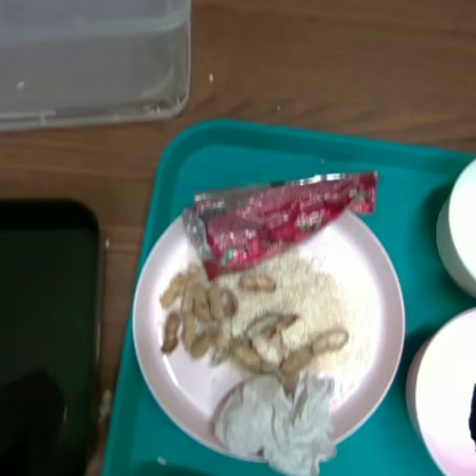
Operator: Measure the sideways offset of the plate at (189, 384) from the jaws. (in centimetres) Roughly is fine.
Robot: left: 5 cm
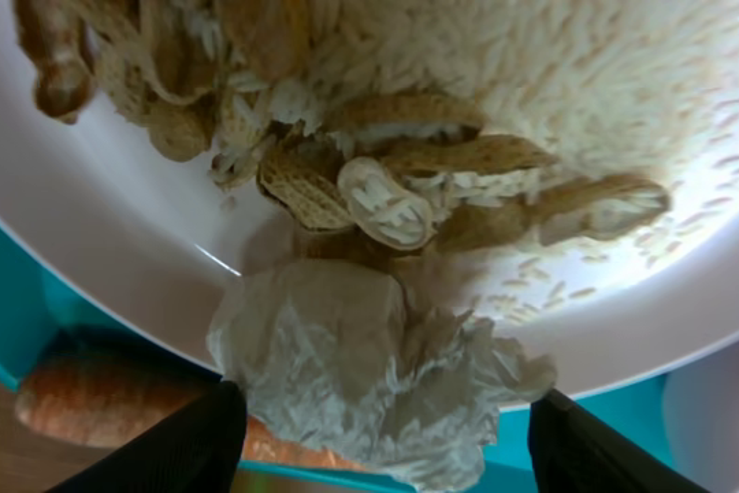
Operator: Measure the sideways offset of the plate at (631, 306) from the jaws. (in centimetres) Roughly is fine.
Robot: right: 6 cm
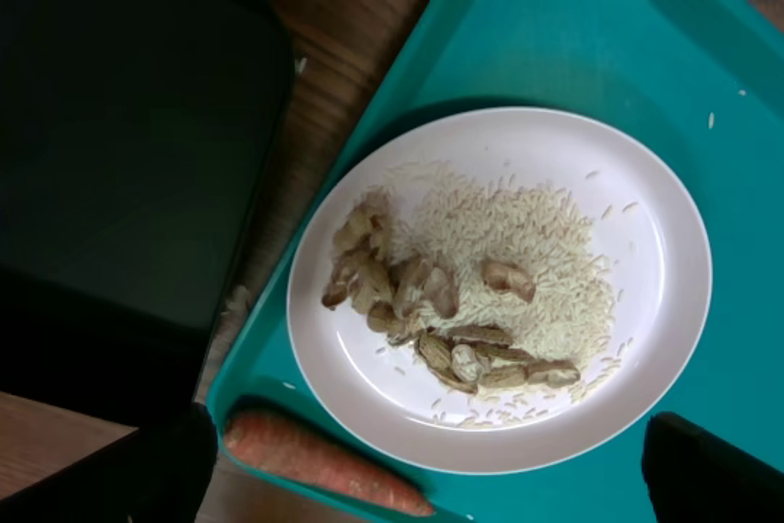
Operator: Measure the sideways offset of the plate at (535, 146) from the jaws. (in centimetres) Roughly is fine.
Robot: right: 4 cm
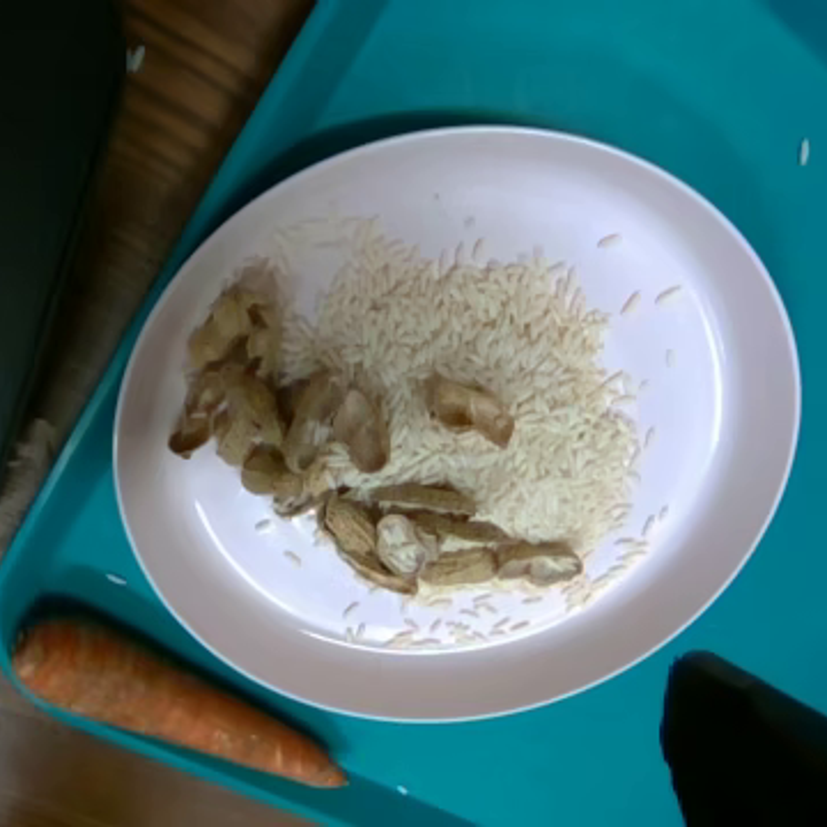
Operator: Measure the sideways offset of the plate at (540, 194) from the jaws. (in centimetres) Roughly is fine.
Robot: right: 5 cm
